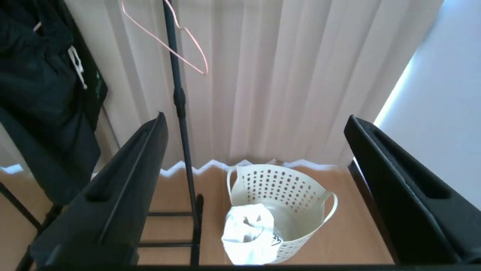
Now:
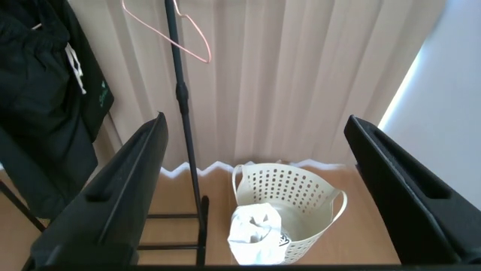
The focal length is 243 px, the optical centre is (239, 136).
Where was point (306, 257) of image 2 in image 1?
[296, 256]
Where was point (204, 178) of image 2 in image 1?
[199, 177]
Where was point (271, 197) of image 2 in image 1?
[265, 197]
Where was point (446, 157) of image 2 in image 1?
[433, 162]
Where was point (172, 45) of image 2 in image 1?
[171, 53]
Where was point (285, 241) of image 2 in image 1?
[277, 241]
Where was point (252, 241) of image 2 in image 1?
[245, 240]
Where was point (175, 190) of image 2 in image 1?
[171, 188]
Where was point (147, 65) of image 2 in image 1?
[145, 65]
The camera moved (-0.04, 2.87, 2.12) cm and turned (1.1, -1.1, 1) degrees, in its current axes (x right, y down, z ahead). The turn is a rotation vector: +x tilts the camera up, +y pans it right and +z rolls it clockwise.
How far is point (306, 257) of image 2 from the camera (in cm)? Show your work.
In image 1: (296, 256)
Lens distortion: small
Corrected for the turn = (296, 256) rotated by (-1.1, 1.1, -1) degrees = (304, 261)
Shift in y = 261 − 257 = 4 px, too small to triangulate
Depth ≈ 116.5 cm
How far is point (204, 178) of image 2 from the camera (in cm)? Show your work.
In image 1: (199, 177)
Lens distortion: small
Corrected for the turn = (199, 177) rotated by (-1.1, 1.1, -1) degrees = (204, 182)
Shift in y = 182 − 178 = 4 px, too small to triangulate
Depth ≈ 150.3 cm
